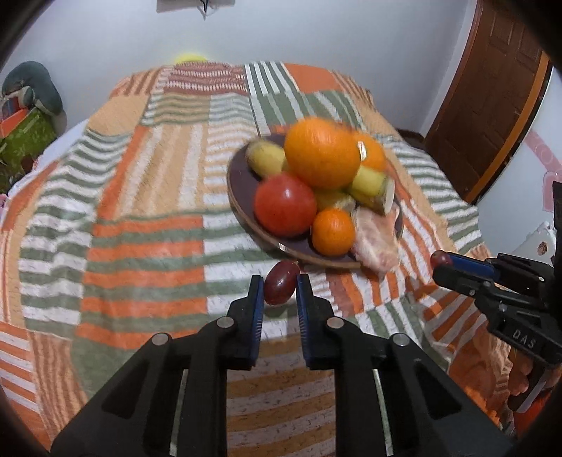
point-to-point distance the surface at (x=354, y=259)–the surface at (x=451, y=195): 28 centimeters
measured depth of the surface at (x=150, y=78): 31 centimeters
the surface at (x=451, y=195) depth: 29 centimeters
